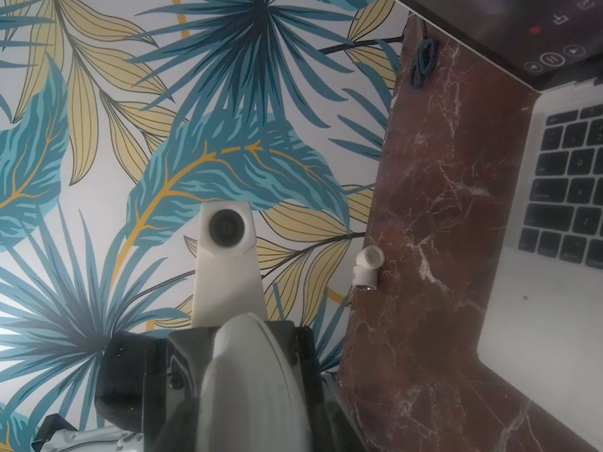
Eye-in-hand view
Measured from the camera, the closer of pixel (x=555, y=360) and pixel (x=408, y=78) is pixel (x=555, y=360).
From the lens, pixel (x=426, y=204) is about 0.485 m away.
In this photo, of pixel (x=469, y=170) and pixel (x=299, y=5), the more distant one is pixel (x=299, y=5).
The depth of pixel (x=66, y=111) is 0.624 m.
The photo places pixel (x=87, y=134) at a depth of 0.634 m.
